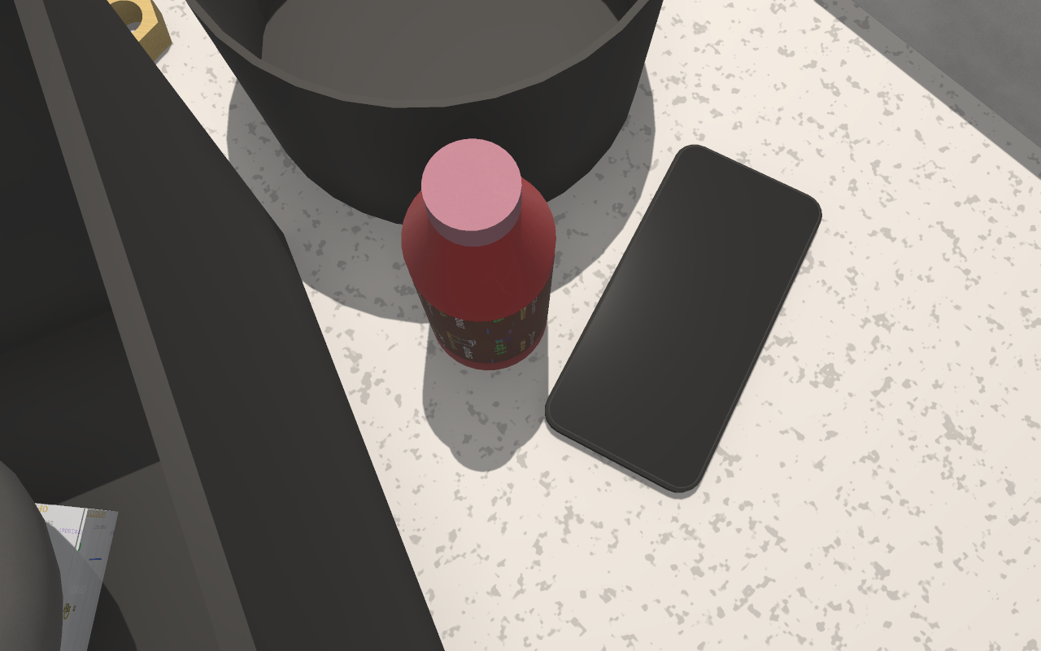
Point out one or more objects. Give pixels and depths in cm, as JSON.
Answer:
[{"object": "bottle", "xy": [481, 255], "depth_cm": 25.7}]

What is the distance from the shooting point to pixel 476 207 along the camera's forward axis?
0.787ft

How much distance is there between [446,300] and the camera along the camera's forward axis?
0.900ft

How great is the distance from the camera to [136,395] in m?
0.36

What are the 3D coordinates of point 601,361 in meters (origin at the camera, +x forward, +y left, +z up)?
(0.360, -0.036, -0.016)

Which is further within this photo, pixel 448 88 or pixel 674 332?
pixel 448 88

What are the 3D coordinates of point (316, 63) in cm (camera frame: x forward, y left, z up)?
(40.5, 10.2, 13.1)

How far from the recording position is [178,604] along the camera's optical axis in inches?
13.32

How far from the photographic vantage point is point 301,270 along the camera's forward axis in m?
0.38

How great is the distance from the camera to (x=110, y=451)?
35.5cm

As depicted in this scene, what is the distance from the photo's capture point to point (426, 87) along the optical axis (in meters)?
0.40

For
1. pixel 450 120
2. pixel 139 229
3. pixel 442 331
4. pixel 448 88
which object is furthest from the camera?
pixel 448 88

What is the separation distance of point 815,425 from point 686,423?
0.196 ft

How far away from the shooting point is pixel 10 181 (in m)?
0.26

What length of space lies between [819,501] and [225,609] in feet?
0.93

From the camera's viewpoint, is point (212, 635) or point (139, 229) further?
point (212, 635)

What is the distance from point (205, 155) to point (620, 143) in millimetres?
203

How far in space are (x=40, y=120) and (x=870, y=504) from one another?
34.5cm
